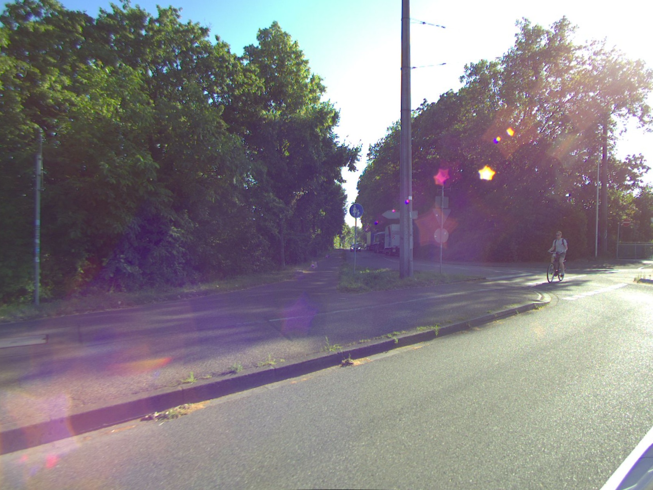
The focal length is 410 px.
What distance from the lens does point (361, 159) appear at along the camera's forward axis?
20.5 meters

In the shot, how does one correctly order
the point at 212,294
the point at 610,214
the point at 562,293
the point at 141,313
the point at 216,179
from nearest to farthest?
the point at 141,313 → the point at 212,294 → the point at 562,293 → the point at 216,179 → the point at 610,214

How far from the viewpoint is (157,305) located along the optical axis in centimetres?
842

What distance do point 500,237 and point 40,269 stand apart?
3079 centimetres

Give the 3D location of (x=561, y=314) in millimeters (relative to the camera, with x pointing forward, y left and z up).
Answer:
(8042, -4751, -1353)

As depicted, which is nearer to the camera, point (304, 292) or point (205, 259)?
point (304, 292)

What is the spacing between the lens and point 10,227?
8.79m

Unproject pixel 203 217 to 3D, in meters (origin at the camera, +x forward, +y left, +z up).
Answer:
(13.50, 4.03, 0.88)

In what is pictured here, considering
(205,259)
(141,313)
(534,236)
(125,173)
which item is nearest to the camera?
(141,313)

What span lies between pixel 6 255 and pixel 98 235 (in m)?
1.74

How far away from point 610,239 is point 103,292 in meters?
37.1

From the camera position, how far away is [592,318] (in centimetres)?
766

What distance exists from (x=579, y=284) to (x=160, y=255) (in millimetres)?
13668

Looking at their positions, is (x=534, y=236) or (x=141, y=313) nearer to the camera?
(x=141, y=313)

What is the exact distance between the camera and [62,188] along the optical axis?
867 centimetres

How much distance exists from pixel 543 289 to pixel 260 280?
8887 millimetres

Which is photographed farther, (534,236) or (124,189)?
(534,236)

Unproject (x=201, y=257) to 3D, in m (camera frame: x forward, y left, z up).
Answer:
(15.76, 4.81, -0.46)

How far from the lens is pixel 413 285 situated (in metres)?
12.9

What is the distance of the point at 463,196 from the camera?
3622 centimetres

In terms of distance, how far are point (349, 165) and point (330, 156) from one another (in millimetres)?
1039

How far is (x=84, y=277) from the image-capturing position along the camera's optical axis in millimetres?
10273

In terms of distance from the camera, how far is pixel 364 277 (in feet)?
48.5
